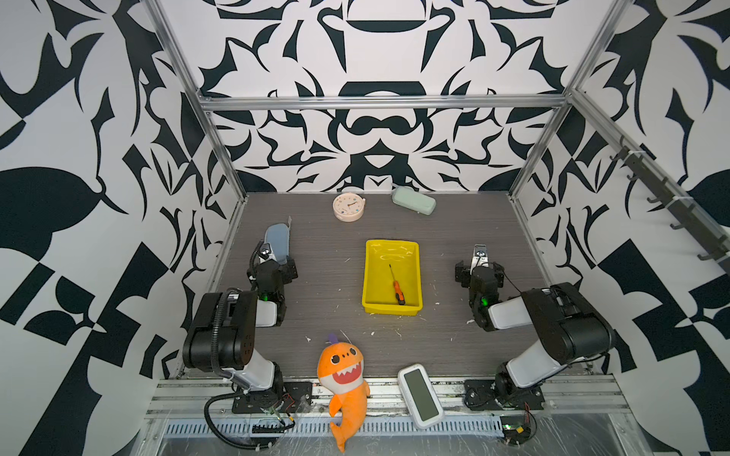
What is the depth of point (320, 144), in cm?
110.6
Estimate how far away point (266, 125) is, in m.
1.04
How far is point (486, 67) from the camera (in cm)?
89.1
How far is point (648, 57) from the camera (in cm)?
69.0
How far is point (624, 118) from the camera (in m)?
0.75
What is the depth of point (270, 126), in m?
1.04
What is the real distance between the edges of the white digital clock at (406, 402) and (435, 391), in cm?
7.8
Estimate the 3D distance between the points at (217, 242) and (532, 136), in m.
1.25
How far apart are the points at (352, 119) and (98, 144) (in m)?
0.70
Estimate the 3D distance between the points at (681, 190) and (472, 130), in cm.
59.3
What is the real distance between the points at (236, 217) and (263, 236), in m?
0.24
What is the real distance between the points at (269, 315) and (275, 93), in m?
0.70
